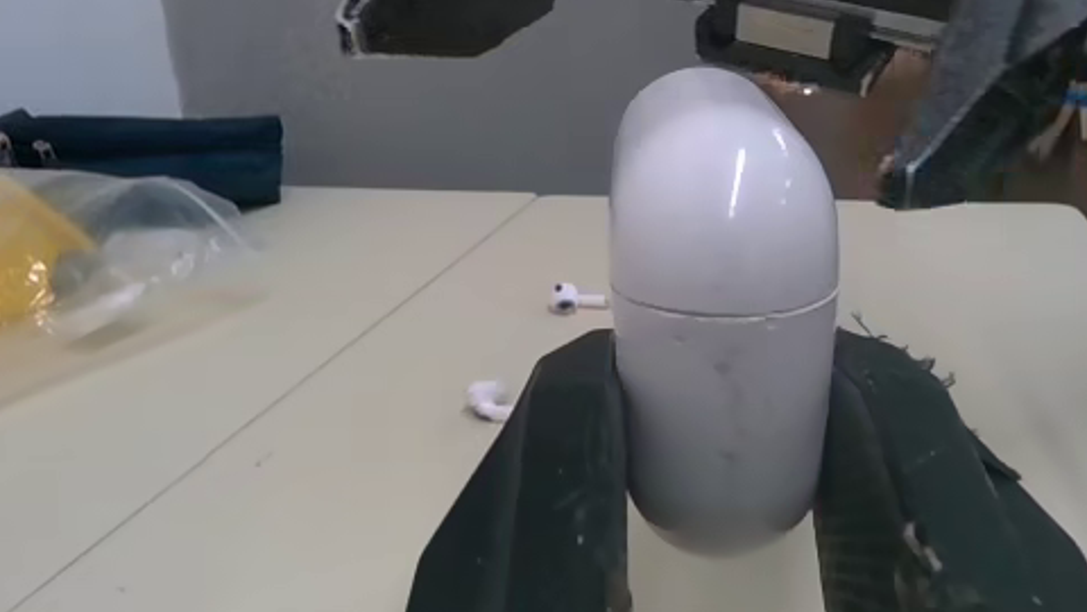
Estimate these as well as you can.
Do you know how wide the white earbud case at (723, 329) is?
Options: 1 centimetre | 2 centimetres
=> 2 centimetres
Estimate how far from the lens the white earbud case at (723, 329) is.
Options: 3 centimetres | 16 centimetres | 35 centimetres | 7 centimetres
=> 7 centimetres
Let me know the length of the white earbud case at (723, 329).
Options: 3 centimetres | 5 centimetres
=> 5 centimetres
